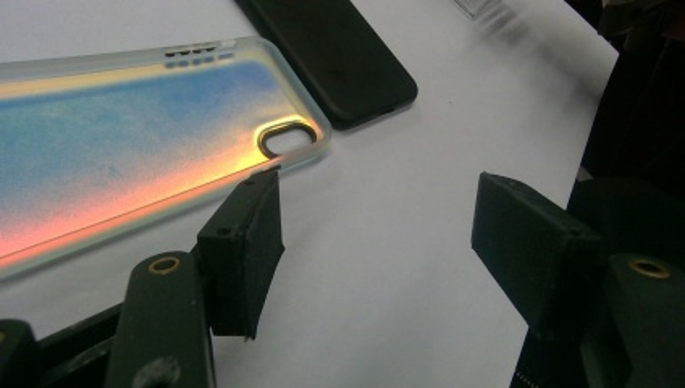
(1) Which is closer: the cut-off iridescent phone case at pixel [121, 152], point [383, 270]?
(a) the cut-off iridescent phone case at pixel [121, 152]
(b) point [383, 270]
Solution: (a) the cut-off iridescent phone case at pixel [121, 152]
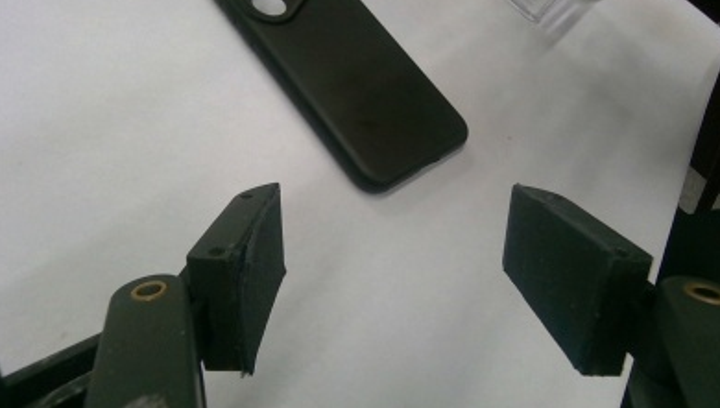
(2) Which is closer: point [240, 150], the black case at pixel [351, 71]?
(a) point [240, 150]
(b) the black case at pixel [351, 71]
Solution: (a) point [240, 150]
